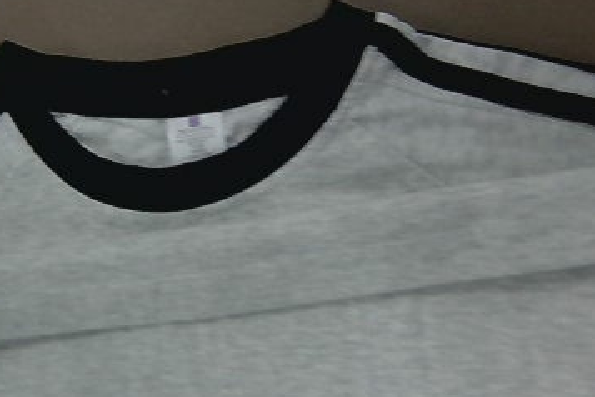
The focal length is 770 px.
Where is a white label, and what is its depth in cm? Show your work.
Location: (197, 137)
Edges: (169, 141), (222, 133)
Size in the image = √((222 - 169)² + (141 - 133)²) = 54 px
Actual size ≈ 2.5 cm
Distance from the camera = focal length · actual size / size in the image = 770 · 2.5 / 54 = 35.6 cm
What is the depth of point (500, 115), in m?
0.33
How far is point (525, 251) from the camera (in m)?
0.32
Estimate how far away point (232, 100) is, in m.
0.35
